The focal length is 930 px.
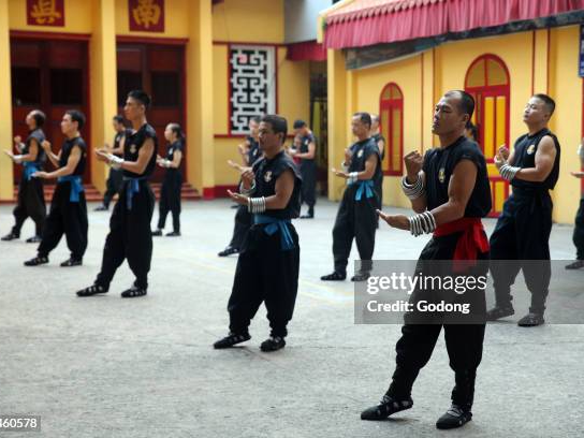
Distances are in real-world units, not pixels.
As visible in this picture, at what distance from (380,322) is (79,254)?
4648 mm

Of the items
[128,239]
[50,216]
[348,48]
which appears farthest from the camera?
[348,48]

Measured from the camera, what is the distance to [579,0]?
1377 cm

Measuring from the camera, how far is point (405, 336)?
497 centimetres

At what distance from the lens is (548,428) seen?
4.83 m

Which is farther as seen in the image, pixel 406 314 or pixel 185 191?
pixel 185 191

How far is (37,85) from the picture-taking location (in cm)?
2119

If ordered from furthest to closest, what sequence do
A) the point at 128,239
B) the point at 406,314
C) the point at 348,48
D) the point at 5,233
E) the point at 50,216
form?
1. the point at 348,48
2. the point at 5,233
3. the point at 50,216
4. the point at 128,239
5. the point at 406,314

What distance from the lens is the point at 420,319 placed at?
4.91m

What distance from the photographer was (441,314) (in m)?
4.88

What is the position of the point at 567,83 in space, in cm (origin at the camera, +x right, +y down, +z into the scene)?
(457, -226, 1539)

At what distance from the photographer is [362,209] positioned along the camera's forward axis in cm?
1004

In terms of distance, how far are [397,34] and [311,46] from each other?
4929 mm

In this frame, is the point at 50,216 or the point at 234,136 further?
the point at 234,136

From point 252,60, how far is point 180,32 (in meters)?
1.94

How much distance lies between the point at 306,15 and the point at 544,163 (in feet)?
52.5

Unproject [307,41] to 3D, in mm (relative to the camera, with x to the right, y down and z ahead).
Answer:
(380, -4339, 22655)

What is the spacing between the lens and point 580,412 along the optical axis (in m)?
5.11

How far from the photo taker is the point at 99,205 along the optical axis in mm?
20312

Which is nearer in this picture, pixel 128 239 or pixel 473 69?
pixel 128 239

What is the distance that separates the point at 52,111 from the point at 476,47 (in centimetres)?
989

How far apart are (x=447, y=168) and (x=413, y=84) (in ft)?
46.3

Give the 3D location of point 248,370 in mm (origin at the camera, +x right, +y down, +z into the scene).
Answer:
(-286, 999, 6103)
